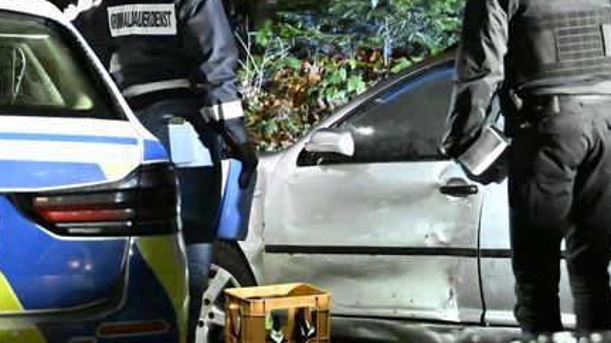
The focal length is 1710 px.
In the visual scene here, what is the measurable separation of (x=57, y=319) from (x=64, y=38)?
3.15 feet

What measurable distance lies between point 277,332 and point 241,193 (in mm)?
806

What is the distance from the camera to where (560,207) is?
6.23 meters

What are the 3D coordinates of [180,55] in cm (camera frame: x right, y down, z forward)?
(-50, -46, 685)

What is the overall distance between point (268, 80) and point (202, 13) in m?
6.24

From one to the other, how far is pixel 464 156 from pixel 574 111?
44 cm

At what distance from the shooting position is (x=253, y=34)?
13.4 meters

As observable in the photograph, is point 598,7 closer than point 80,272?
No

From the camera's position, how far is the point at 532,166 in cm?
624

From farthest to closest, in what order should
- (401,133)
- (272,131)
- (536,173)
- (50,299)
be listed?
(272,131) → (401,133) → (536,173) → (50,299)

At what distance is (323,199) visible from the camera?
7.40 metres

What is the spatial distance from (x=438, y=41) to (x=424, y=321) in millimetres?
5879

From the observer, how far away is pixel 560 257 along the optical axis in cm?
644

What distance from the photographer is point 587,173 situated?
20.7 feet

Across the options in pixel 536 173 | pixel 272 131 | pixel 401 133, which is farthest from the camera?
pixel 272 131

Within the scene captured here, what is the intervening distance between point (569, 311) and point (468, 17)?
53.0 inches

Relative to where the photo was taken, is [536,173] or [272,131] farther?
[272,131]

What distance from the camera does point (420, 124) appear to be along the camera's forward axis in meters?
7.49

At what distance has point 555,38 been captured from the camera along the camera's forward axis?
20.5 feet

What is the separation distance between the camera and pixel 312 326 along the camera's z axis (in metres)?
6.44

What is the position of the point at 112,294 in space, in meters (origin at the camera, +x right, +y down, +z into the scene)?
(-0.53, 0.34, 4.74)

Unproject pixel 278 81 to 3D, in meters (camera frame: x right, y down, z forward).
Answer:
(-0.20, -0.68, 12.97)

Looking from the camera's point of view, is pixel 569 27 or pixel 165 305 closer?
pixel 165 305
